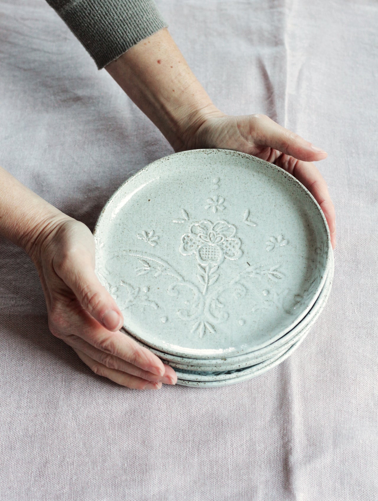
From where the picture was taken, the top plate at x=212, y=253 is about 0.527 m away.
From where the picture was taken, the point at x=344, y=296 is about 0.576 m away.
From where the picture was taken, the point at x=331, y=400 is about 0.525 m away.
From where the picture was taken, the point at x=366, y=287 is about 0.579 m away.
From where the picture was taken, the point at x=312, y=294 is about 0.496 m away.
The point at x=331, y=400 and the top plate at x=212, y=253 are 0.152 m apart.
